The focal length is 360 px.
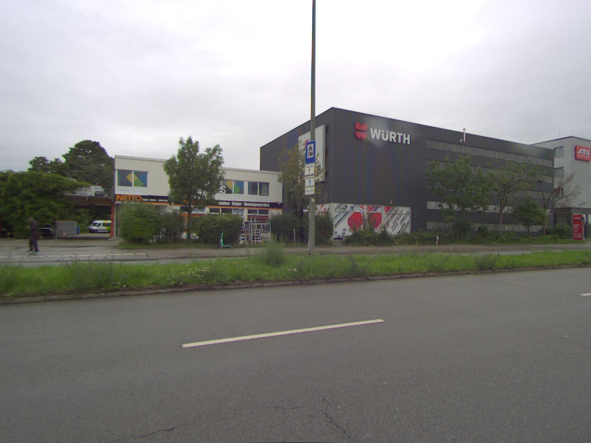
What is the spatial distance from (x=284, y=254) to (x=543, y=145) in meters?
65.2

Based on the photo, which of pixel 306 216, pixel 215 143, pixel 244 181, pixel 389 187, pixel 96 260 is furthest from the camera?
pixel 244 181

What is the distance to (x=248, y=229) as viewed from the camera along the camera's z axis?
31248 millimetres

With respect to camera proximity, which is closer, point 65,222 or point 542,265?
point 542,265

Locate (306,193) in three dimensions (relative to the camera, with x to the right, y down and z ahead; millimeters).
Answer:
(905, -2085, 28895)

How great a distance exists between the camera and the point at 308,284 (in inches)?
332

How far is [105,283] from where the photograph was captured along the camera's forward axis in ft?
22.5

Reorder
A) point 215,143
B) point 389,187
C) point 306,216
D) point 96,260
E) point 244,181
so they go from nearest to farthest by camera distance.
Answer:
point 96,260, point 215,143, point 306,216, point 389,187, point 244,181

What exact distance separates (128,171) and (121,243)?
15066mm

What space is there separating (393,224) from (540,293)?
101ft

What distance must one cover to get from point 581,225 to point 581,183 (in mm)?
6312

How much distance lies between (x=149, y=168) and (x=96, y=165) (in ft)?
169

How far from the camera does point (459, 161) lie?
35240 millimetres

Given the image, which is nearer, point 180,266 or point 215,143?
point 180,266

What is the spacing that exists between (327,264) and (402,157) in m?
32.1

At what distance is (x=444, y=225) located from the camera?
41.5m

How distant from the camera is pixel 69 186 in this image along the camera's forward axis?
3687 cm

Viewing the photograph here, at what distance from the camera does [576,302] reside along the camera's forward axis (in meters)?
6.94

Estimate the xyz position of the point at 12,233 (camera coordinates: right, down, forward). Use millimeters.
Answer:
(-28493, 1152, 36515)

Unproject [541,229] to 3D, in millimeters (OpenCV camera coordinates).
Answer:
(31086, 938, 45996)

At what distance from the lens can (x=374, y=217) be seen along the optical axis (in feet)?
121

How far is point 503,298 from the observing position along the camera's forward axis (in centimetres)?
712

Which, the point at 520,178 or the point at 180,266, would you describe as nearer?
the point at 180,266
